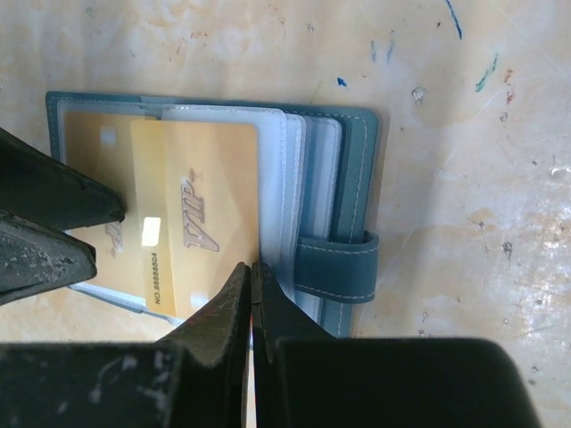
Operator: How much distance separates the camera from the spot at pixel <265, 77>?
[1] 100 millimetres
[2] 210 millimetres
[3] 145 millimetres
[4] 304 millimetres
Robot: 3
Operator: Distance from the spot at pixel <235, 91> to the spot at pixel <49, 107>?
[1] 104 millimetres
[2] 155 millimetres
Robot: 1
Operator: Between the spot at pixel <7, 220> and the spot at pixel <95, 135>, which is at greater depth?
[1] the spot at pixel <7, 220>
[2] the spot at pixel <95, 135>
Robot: 2
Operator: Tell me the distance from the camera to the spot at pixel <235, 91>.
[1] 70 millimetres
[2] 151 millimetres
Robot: 2
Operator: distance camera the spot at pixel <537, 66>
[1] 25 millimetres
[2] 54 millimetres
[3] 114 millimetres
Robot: 3
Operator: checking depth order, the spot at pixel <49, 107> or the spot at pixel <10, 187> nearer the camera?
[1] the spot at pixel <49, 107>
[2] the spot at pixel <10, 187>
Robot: 2
